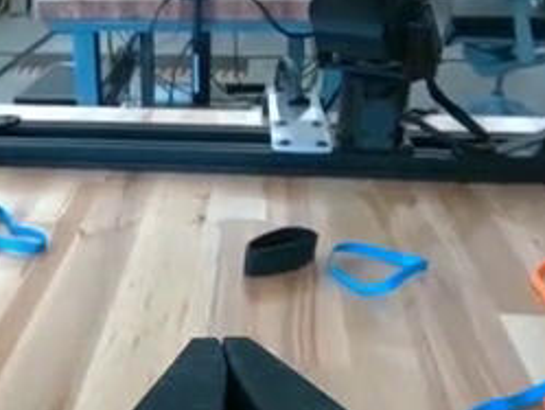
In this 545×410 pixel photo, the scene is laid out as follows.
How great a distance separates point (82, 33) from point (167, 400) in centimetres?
166.2

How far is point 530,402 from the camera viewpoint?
34.8 cm

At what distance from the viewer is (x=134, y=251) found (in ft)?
1.552

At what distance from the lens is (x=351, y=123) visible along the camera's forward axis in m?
0.608

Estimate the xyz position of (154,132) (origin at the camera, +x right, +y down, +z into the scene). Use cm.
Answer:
(-11.1, -6.7, 65.4)

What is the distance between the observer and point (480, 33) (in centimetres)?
304.9

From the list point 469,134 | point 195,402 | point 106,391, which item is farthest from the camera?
point 469,134

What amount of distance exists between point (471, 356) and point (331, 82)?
426 millimetres

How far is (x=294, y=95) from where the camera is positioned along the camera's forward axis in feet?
2.407

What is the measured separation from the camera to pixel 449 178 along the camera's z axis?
611 millimetres

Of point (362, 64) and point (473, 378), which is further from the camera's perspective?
point (362, 64)

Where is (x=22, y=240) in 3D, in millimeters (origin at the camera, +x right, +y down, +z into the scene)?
(-172, 24, 468)

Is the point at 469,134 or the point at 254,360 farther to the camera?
the point at 469,134

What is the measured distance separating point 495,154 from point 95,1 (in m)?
1.211

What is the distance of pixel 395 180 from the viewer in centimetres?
60.7

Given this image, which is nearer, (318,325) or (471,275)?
(318,325)

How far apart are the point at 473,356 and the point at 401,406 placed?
0.062 m

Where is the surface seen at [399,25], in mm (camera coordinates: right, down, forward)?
(90, -131, 552)

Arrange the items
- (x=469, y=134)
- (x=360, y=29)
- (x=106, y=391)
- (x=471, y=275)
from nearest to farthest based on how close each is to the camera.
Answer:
(x=106, y=391) < (x=471, y=275) < (x=360, y=29) < (x=469, y=134)

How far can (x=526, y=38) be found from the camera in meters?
2.906

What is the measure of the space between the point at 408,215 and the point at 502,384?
0.200 m

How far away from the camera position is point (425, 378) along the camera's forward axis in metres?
0.366

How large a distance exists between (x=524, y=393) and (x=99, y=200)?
335 mm
